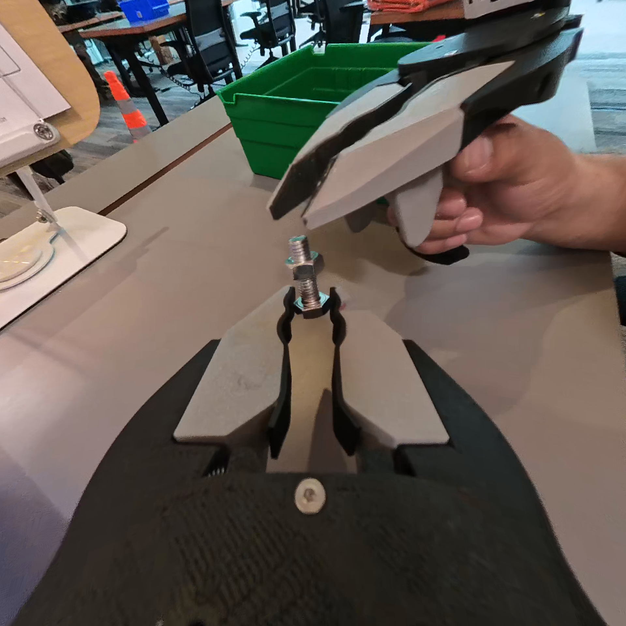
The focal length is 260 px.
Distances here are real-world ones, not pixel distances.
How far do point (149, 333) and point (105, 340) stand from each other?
0.042 metres

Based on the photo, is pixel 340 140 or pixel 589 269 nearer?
pixel 340 140

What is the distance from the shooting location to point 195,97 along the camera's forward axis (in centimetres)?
330.4

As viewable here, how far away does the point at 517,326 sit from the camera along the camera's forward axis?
8.17 inches

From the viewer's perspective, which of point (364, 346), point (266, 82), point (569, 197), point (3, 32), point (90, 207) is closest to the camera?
point (364, 346)

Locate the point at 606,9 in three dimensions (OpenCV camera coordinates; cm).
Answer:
(372.3, -385.2, 333.5)

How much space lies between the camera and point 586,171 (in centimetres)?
18.1

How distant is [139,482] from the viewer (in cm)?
5.5

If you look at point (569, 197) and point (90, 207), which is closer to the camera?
point (569, 197)

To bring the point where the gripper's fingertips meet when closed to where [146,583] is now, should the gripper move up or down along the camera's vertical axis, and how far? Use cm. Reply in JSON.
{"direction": "down", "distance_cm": 5.6}

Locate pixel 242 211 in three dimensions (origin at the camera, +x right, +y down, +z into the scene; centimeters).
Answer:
(-9.3, -13.4, 34.6)

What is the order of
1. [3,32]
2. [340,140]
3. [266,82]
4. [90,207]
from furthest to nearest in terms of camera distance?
[90,207], [266,82], [3,32], [340,140]

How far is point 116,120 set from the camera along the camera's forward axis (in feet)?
10.379

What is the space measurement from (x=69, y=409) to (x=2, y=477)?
0.172 ft

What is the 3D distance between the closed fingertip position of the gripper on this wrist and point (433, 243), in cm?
9.6

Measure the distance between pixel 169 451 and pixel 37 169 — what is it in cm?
234.8

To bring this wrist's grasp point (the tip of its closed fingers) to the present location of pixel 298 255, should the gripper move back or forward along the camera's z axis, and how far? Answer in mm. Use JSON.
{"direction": "back", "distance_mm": 37}

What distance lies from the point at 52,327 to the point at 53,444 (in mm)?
128

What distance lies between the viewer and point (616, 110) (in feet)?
6.302

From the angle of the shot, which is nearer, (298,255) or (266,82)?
(298,255)

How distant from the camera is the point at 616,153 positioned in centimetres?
161.8

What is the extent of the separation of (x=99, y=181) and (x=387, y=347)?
57.9 cm

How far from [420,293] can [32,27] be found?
0.402 meters

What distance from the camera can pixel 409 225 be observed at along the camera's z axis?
122 mm

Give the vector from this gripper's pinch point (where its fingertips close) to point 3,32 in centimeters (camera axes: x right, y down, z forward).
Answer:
(-24.7, -20.9, 5.7)

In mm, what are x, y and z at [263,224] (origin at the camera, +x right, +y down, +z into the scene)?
(-61, -109, 324)

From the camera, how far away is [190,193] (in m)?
0.389
